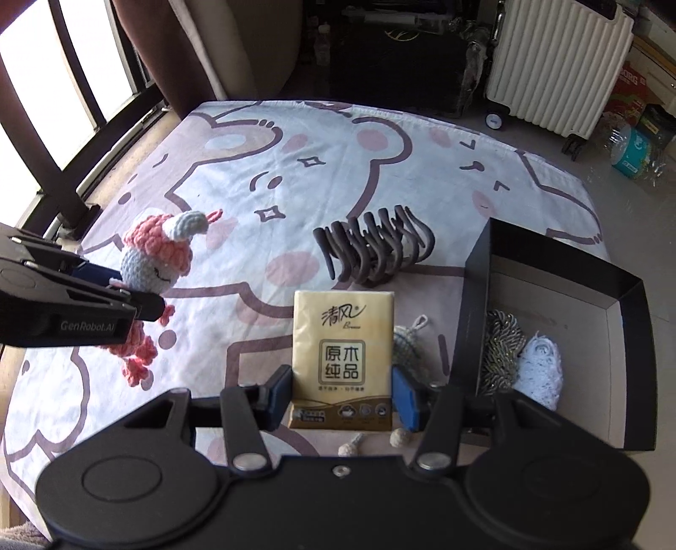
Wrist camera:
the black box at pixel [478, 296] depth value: 23 cm
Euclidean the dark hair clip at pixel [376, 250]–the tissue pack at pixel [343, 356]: 14 cm
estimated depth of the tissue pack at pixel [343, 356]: 14 cm
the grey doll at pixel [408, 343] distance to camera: 22 cm
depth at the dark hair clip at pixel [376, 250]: 26 cm
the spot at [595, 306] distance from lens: 28 cm
